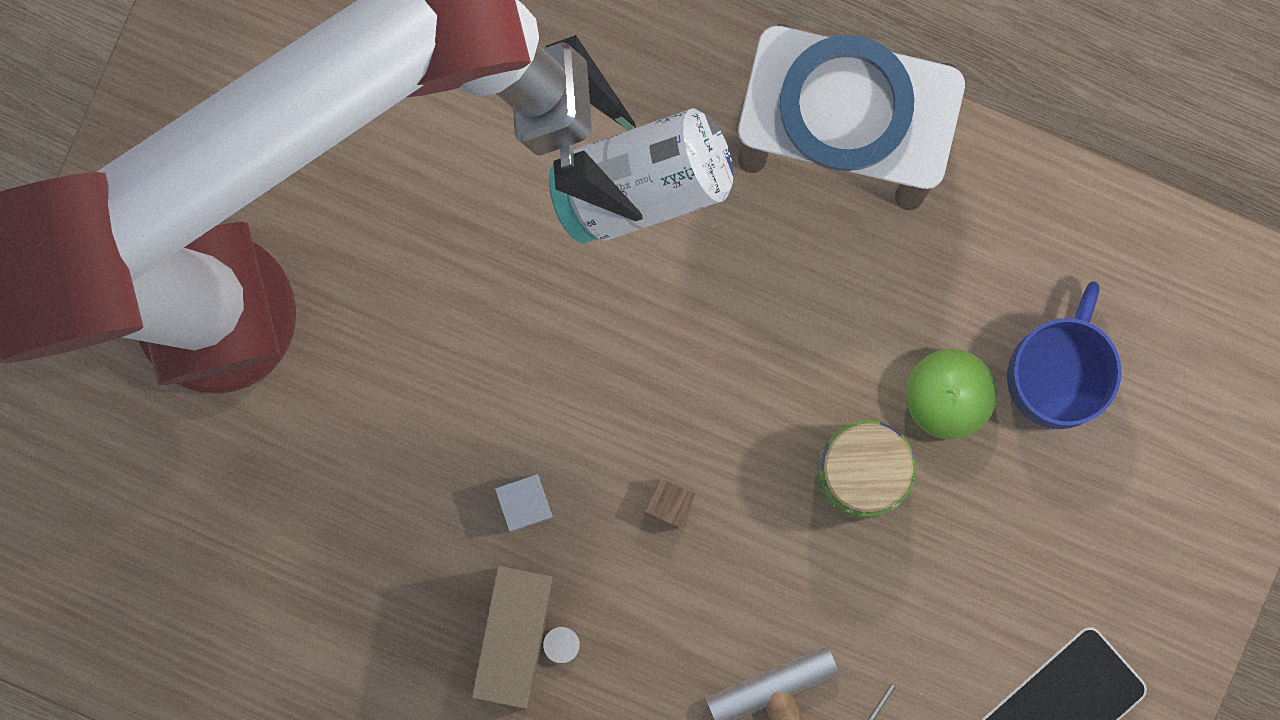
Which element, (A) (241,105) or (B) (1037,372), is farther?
(B) (1037,372)

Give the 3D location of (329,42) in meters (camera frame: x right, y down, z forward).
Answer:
(-0.221, -0.226, 3.737)

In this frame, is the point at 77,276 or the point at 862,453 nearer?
the point at 77,276

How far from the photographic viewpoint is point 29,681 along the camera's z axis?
4367 millimetres

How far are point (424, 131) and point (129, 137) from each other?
246mm

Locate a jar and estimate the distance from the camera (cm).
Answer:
(652, 175), 401.0 cm

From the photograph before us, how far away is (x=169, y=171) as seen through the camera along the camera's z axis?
3.646 meters

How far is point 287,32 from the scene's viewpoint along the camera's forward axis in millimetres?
4395

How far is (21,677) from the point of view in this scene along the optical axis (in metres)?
4.368

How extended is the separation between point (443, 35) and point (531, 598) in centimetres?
66.5

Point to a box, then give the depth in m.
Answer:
[513,637], 4.277 m

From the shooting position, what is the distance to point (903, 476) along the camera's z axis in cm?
427.2

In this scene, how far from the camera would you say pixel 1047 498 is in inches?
172.27

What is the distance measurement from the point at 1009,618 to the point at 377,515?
0.533 m

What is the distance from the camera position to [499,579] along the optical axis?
428.0cm

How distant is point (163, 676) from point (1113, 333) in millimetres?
841

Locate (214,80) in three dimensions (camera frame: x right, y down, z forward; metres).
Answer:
(-0.356, -0.234, 4.393)

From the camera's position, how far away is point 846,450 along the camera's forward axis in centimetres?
427.3

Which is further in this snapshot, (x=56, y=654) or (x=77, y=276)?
(x=56, y=654)
